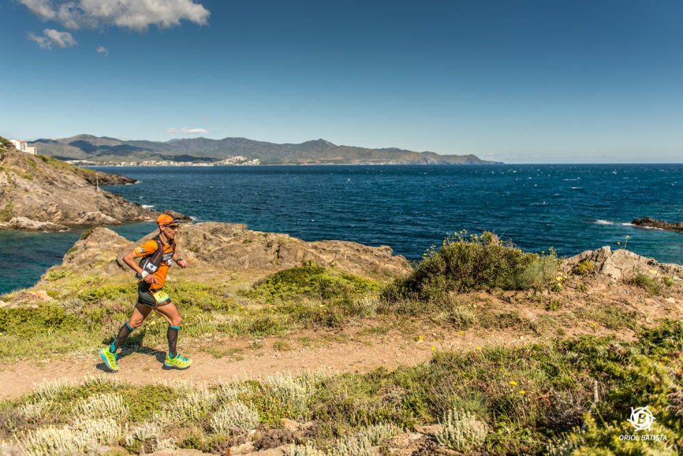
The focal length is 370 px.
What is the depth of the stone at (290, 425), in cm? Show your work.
Edge pixels: (280, 421), (300, 427)
True span: about 30.9 cm
Apparent span = sqrt((300 - 280)^2 + (427 - 421)^2) = 21 px
Depth = focal length * true span / apparent span = 370 * 30.9 / 21 = 544.4 cm
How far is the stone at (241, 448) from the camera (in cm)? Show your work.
Edge pixels: (228, 453), (254, 446)
True span: about 34.8 cm
Apparent span = sqrt((254 - 228)^2 + (453 - 446)^2) = 27 px
Depth = focal length * true span / apparent span = 370 * 34.8 / 27 = 476.9 cm
